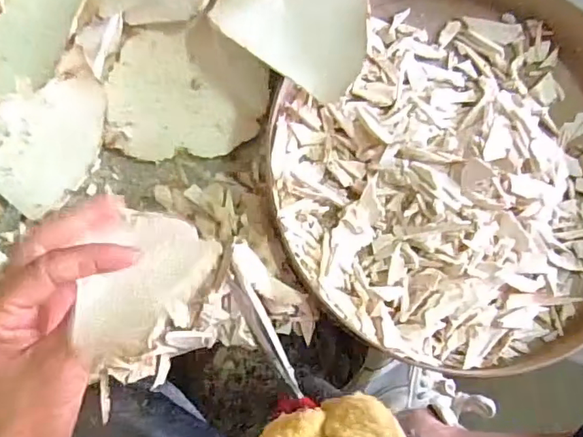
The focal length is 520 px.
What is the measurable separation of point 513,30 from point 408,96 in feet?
0.370

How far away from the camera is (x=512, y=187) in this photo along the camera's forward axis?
1.287 feet

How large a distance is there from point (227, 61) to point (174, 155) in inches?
3.25

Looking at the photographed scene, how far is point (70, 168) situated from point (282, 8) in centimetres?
18.9

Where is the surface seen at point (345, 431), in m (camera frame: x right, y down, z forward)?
(0.028, 0.110, 0.260)

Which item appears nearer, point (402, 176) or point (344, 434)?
point (344, 434)

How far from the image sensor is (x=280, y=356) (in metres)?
0.316

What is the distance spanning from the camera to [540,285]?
386 millimetres

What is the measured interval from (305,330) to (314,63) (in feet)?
0.636

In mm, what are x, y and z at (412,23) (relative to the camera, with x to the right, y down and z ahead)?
(99, -155, 432)

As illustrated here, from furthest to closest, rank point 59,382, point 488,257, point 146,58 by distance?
1. point 146,58
2. point 488,257
3. point 59,382

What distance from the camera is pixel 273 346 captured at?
0.315 metres

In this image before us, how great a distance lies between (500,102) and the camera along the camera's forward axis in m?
0.410

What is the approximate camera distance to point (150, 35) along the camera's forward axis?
0.426m

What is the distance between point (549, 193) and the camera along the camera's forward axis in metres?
0.403

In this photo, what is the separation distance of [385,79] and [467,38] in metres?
0.083

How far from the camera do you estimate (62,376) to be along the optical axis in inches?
10.05

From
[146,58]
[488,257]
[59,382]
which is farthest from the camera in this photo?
[146,58]

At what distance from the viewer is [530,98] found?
41.6 cm

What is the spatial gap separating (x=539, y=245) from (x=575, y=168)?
0.260 ft

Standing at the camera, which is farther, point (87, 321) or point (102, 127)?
point (102, 127)

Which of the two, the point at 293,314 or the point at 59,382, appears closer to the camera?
the point at 59,382

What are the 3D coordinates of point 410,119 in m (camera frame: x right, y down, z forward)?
(0.091, -0.073, 0.394)
